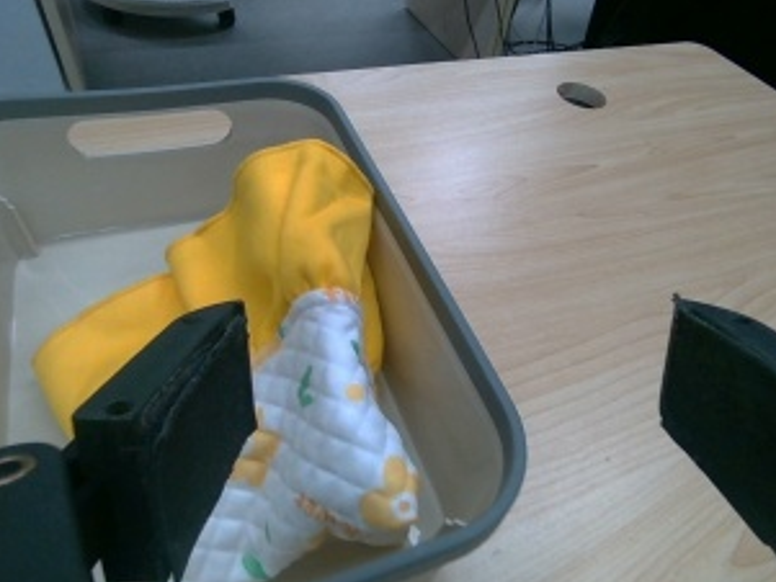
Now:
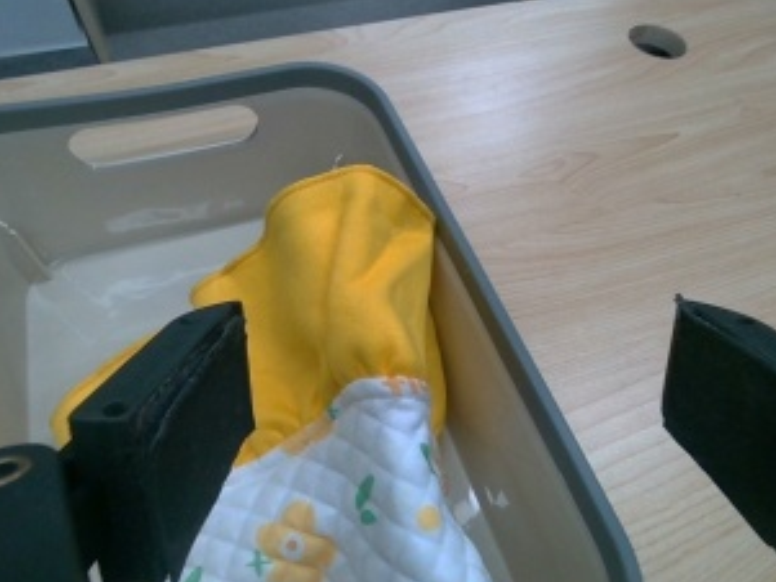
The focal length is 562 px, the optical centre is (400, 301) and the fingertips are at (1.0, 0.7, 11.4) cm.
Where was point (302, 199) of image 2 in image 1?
[264, 164]
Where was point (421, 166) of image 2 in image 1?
[366, 155]
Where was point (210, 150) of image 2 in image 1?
[190, 149]
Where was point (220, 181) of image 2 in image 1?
[196, 178]
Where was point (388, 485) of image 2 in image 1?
[323, 369]
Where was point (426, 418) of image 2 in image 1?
[358, 327]
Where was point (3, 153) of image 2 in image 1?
[12, 135]
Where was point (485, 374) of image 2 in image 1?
[418, 324]
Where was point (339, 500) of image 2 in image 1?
[284, 399]
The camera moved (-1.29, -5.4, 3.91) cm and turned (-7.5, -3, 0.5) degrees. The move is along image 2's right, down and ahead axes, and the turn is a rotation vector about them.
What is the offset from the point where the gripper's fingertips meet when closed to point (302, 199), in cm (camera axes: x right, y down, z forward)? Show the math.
Match in image 1: (264, 164)
Lens distortion: small
With the camera's turn undone = (264, 164) rotated by (7.5, 3, -0.5) degrees = (288, 86)
Disparity in y = 86 - 199 = -113 px
Pixels from centre = 86 - 301 = -215 px
Depth = (focal length × move down - pixels from centre × move ahead) / disparity = (562 × (-5.4) - (-215) × 3.91) / (-113) = (-3034.8 - (-840.65)) / (-113) = -2194.15 / (-113) = 19.4 cm
Right of the camera = (x - centre x) × depth / focal length = (302 - 400) × 19.4 / 562 = -3.4 cm
Down from the camera = (y - centre y) × depth / focal length = (199 - 301) × 19.4 / 562 = -3.5 cm
From the fingertips = (right, down, depth) - fingertips = (-3.4, -3.5, 19.4) - (1.0, 0.7, 11.4) = (-4.4, -4.2, 8.0) cm
Between the fingers? no
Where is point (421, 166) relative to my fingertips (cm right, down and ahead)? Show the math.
Match in image 1: (366, 155)
Lens distortion: small
With the camera's turn undone = (366, 155) rotated by (7.5, 3, -0.5) degrees = (393, 74)
Disparity in y = 74 - 166 = -92 px
Pixels from centre = 74 - 301 = -227 px
Depth = (focal length × move down - pixels from centre × move ahead) / disparity = (562 × (-5.4) - (-227) × 3.91) / (-92) = (-3034.8 - (-887.57)) / (-92) = -2147.23 / (-92) = 23.3 cm
Right of the camera = (x - centre x) × depth / focal length = (421 - 400) × 23.3 / 562 = 0.9 cm
Down from the camera = (y - centre y) × depth / focal length = (166 - 301) × 23.3 / 562 = -5.6 cm
From the fingertips = (right, down, depth) - fingertips = (0.9, -5.6, 23.3) - (1.0, 0.7, 11.4) = (-0.1, -6.3, 11.9) cm
Between the fingers? no
